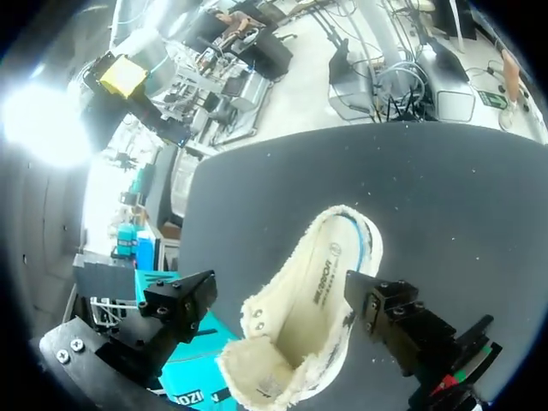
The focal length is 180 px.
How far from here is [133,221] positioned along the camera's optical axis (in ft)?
12.644

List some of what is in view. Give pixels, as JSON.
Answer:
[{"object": "shoe", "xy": [305, 321]}]

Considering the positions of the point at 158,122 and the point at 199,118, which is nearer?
the point at 158,122

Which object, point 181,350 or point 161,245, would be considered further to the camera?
point 161,245

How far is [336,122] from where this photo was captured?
1071 mm

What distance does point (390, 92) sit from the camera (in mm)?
630

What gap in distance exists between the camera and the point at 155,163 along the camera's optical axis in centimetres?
169.0

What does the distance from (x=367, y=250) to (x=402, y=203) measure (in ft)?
0.246

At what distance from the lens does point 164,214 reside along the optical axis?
97.6 cm

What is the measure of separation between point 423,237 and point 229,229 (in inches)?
12.60

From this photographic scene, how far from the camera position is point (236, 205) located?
13.73 inches

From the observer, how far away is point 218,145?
2.076 metres

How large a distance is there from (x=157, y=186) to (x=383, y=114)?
1618 mm

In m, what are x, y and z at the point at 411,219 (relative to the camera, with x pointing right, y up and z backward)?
(0.135, -0.009, -0.150)

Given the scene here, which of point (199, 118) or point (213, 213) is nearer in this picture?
point (213, 213)

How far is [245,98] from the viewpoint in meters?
1.488

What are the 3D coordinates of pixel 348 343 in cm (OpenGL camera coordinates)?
(8.1, -15.7, -16.0)

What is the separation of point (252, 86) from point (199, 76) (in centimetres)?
59.3
